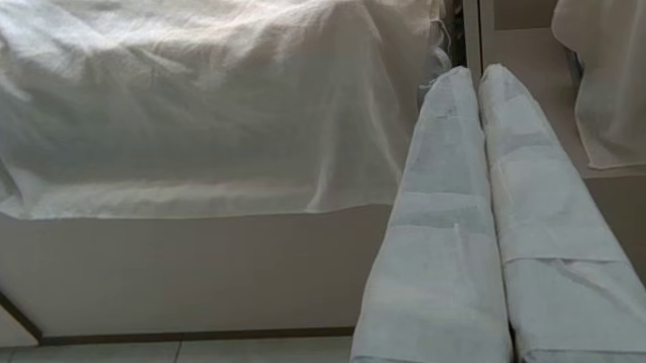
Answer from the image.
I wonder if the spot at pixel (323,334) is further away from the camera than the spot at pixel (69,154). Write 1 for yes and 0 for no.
1
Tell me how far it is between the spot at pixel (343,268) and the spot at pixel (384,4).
Roughly 43 centimetres.
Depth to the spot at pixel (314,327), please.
Roughly 119 centimetres.
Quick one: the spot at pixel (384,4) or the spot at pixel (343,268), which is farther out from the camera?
The spot at pixel (343,268).
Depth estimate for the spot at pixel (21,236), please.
Roughly 106 centimetres.
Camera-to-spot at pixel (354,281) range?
Roughly 107 centimetres.
